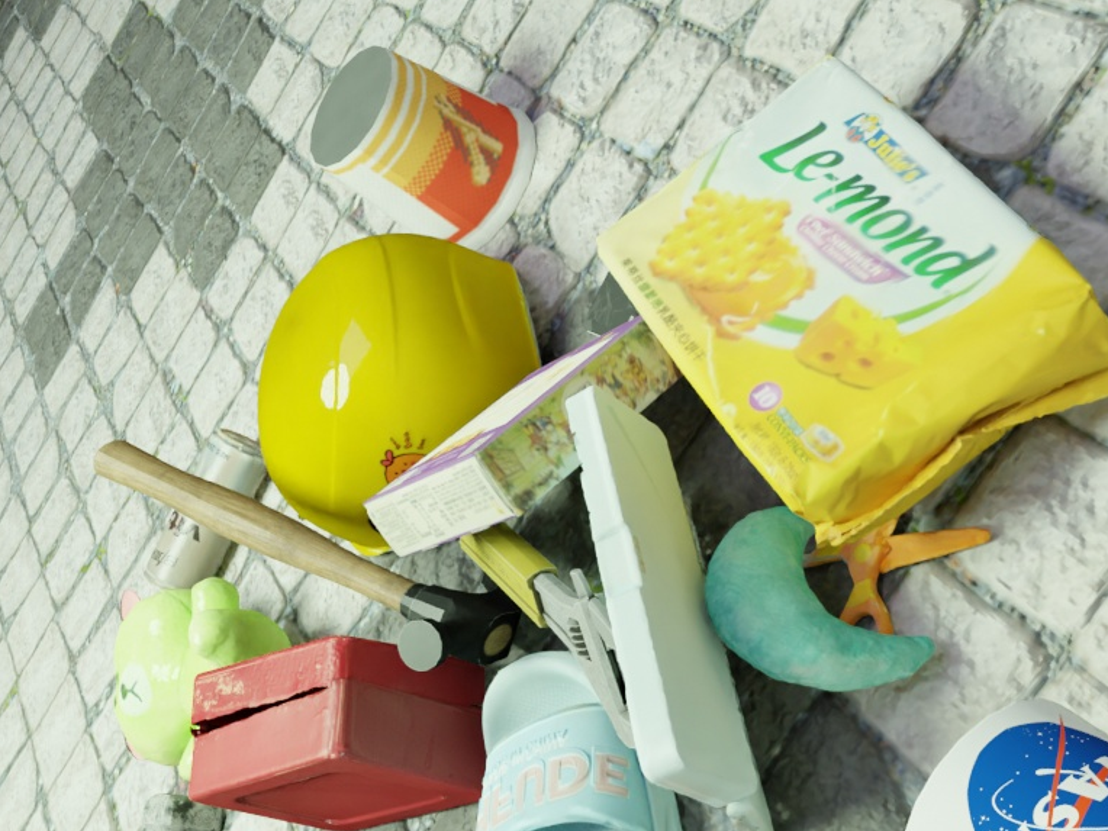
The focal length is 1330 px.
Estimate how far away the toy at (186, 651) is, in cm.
96.7
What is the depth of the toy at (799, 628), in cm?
60.2
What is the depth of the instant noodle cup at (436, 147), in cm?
96.5
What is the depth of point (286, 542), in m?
0.797
